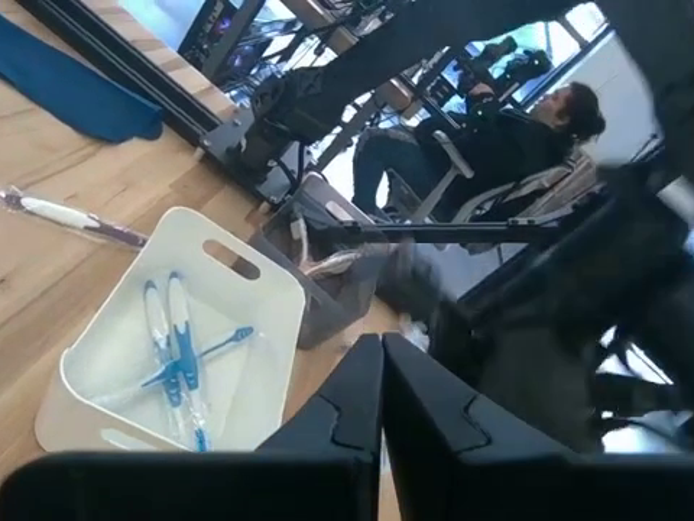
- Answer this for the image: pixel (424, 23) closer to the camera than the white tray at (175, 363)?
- no
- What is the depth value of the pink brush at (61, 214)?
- approx. 39.8 centimetres
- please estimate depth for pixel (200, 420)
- approx. 36.2 centimetres
